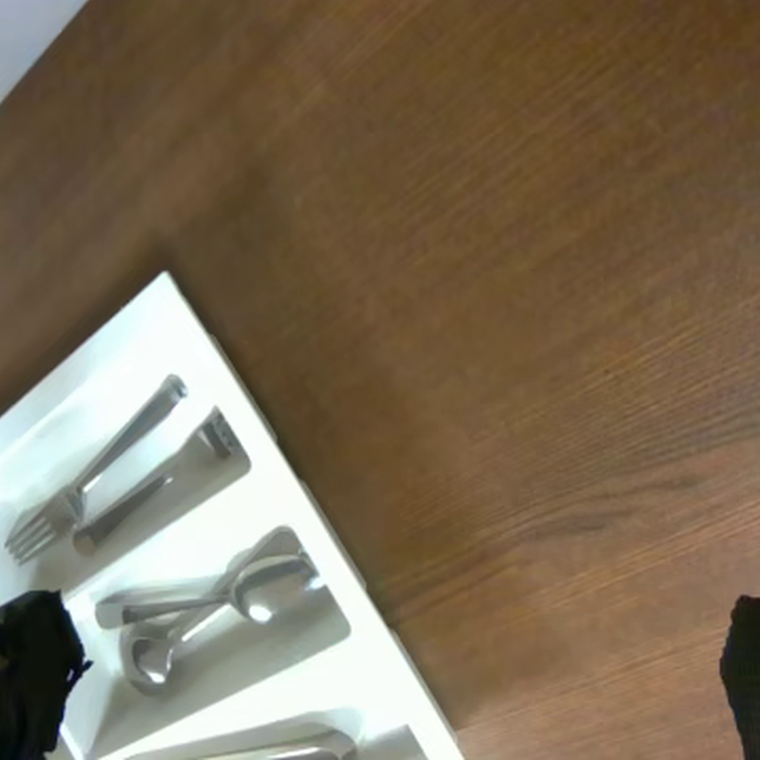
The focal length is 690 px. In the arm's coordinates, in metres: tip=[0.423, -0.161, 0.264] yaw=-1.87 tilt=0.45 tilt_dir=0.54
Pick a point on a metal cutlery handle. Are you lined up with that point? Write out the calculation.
Metal cutlery handle: at (172, 392)
Going straight down, the gripper lands at: (581, 380)
Gap right in the image ≈ -0.245 m
Gap up in the image ≈ -0.020 m
Image right, in the arm's axes = (cos(yaw), sin(yaw)) = (cos(-1.87), sin(-1.87)) = (-0.295, -0.956)
Image up, in the arm's axes = (-sin(yaw), cos(yaw)) = (0.956, -0.295)
Move = gap right × image right + gap up × image up = -0.245 × (-0.295, -0.956) + (-0.020) × (0.956, -0.295) = (0.053, 0.240) m
Goal = tip + move = (0.423, -0.161) + (0.053, 0.240) = (0.476, 0.079) m
Length of the move = √(0.053² + 0.240²) = 0.246 m
Lined up (within 0.02 m)? 0.246 ≥ 0.02, so no
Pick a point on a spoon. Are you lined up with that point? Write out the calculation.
Spoon: at (276, 578)
Going straight down, the gripper lands at: (581, 380)
Gap right in the image ≈ -0.174 m
Gap up in the image ≈ -0.130 m
Image right, in the arm's axes = (cos(yaw), sin(yaw)) = (cos(-1.87), sin(-1.87)) = (-0.295, -0.956)
Image up, in the arm's axes = (-sin(yaw), cos(yaw)) = (0.956, -0.295)
Move = gap right × image right + gap up × image up = -0.174 × (-0.295, -0.956) + (-0.130) × (0.956, -0.295) = (-0.073, 0.205) m
Goal = tip + move = (0.423, -0.161) + (-0.073, 0.205) = (0.350, 0.044) m
Length of the move = √((-0.073)² + 0.205²) = 0.218 m
Lined up (within 0.02 m)? 0.218 ≥ 0.02, so no
